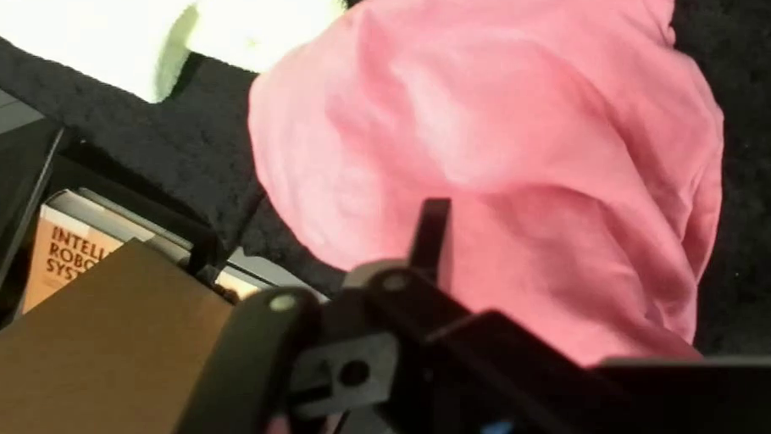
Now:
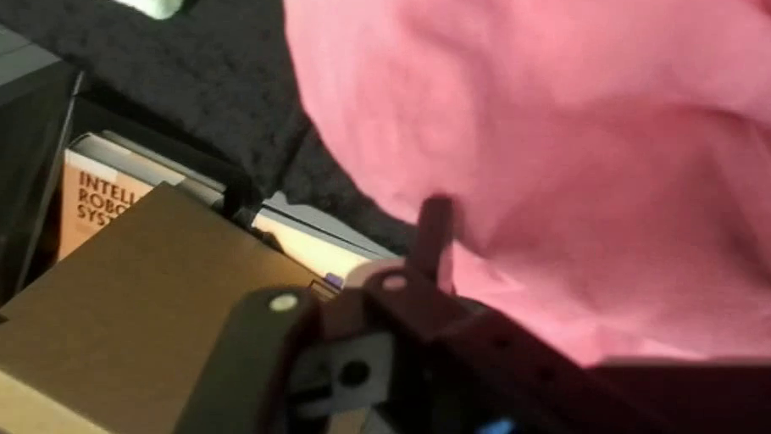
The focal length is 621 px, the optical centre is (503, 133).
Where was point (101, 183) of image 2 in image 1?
[72, 238]
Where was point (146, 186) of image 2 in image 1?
[117, 242]
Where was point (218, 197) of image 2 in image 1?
[184, 254]
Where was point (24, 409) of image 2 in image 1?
out of view
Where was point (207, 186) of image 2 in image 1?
[175, 243]
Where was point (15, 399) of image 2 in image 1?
out of view
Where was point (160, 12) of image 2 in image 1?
[154, 98]
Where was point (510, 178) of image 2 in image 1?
[406, 234]
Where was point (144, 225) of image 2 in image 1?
[111, 279]
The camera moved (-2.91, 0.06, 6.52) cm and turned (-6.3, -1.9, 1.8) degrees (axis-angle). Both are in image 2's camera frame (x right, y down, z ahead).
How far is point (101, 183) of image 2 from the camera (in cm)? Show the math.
Same point in image 1: (72, 238)
Lens distortion: small
With the camera's turn undone = (72, 238) rotated by (6.3, 1.9, -1.8) degrees = (110, 180)
Disparity in x = 110 - 101 = 9 px, too small to triangulate
Depth by eye: about 76.8 cm
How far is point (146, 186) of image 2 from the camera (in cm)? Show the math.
Same point in image 1: (117, 242)
Lens distortion: small
With the camera's turn undone = (117, 242) rotated by (6.3, 1.9, -1.8) degrees = (152, 183)
Disparity in x = 152 - 146 = 6 px, too small to triangulate
Depth by eye: about 75.7 cm
